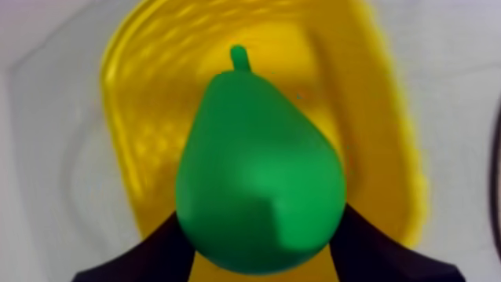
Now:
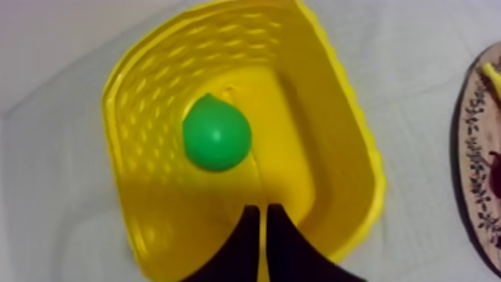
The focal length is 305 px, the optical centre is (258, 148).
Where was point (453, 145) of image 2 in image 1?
[491, 138]
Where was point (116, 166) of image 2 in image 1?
[121, 149]
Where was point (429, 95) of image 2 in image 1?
[474, 77]
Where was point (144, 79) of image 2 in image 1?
[151, 43]
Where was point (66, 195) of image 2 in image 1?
[79, 151]
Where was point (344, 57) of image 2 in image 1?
[384, 18]
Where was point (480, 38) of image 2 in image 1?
out of view
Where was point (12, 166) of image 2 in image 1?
[25, 119]
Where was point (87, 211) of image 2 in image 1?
[101, 168]
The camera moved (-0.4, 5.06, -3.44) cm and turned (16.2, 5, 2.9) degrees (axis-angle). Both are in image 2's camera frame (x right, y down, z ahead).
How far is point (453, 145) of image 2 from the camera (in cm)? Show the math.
Match in image 1: (491, 138)
Lens distortion: too large to triangulate
Depth by eye ~ 28.3 cm
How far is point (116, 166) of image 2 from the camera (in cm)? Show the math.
Match in image 1: (121, 149)
Lens distortion: too large to triangulate
Depth by eye ~ 22.9 cm
